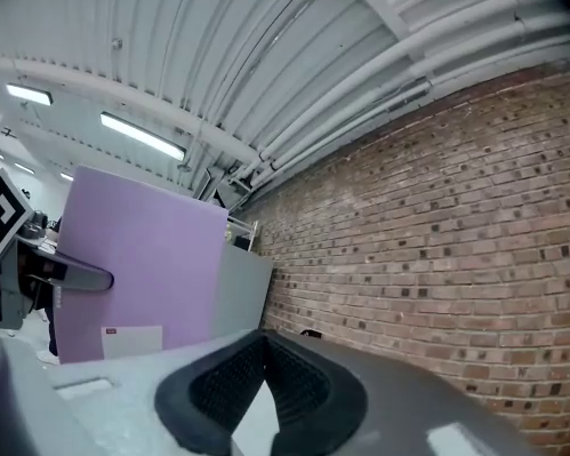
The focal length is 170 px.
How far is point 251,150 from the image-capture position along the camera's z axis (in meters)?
2.077

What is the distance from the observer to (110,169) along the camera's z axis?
2368 mm

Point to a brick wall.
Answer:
(470, 262)

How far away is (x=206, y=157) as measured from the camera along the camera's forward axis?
2.395 m

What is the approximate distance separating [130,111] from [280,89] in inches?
79.38

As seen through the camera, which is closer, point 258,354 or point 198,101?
point 258,354

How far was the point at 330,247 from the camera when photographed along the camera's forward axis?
3.784ft

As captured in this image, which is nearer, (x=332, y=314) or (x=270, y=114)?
(x=332, y=314)

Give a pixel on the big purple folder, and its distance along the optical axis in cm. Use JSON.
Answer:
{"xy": [145, 256], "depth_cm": 18.0}

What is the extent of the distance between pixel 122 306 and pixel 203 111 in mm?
2243

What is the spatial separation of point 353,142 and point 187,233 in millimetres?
1573

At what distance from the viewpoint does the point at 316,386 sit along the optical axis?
5.8 centimetres

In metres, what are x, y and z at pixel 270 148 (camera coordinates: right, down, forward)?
(-0.132, -0.779, 1.609)

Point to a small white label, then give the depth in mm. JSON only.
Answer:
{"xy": [131, 338], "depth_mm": 150}

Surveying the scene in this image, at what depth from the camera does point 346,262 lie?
1008 mm

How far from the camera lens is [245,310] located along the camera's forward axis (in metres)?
1.200

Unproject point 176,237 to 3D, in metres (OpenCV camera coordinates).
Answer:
(-0.149, 0.011, 0.210)

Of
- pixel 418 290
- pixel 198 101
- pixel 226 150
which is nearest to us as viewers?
pixel 418 290

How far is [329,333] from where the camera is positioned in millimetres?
872

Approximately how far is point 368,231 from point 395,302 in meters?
0.426
